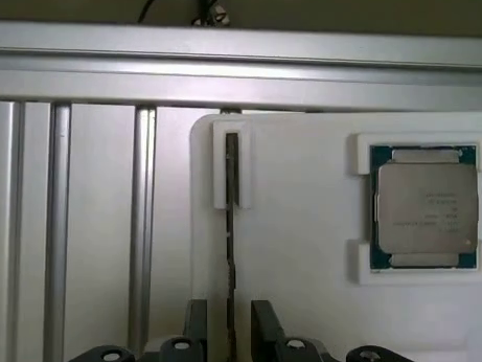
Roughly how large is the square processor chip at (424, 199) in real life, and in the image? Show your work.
Real size ≈ 5.1 cm
Opposite edges: (424, 146), (424, 267)
Size in pixels = 267 - 146 = 121 px
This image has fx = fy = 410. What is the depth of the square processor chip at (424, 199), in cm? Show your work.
Distance from the camera = focal length · real size / size in pixels = 410 · 5.1 / 121 = 17.3 cm
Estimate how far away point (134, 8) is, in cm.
105.8
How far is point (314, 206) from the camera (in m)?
0.184
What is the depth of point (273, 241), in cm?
18.4
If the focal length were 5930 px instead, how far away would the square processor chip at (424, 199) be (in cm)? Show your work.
Distance from the camera = focal length · real size / size in pixels = 5930 · 5.1 / 121 = 249.9 cm
